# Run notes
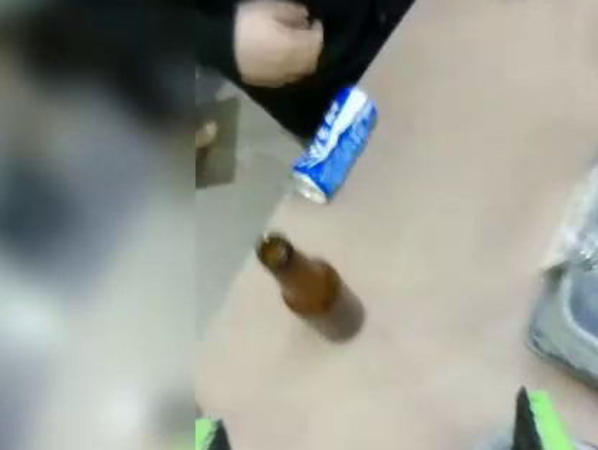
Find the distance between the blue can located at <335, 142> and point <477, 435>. 341 mm
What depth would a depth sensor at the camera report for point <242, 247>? 1650 mm
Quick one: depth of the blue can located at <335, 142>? 571 mm
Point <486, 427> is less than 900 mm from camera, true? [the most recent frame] Yes
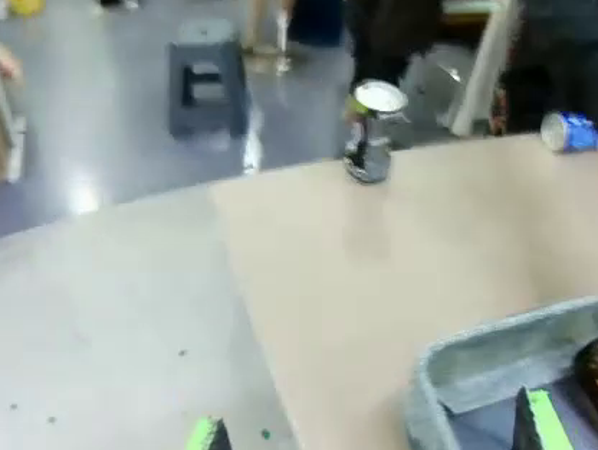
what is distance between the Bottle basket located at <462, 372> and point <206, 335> 1118 mm
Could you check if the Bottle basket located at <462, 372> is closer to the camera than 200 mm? No
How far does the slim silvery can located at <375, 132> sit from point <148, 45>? 2606 mm
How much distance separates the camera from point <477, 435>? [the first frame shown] 438 mm
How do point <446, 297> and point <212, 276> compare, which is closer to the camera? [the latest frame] Point <446, 297>
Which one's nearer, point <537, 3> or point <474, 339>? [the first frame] Point <474, 339>
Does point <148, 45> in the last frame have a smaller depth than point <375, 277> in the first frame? No
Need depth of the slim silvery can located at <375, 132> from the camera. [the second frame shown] 559 mm
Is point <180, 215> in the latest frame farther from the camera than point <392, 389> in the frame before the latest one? Yes
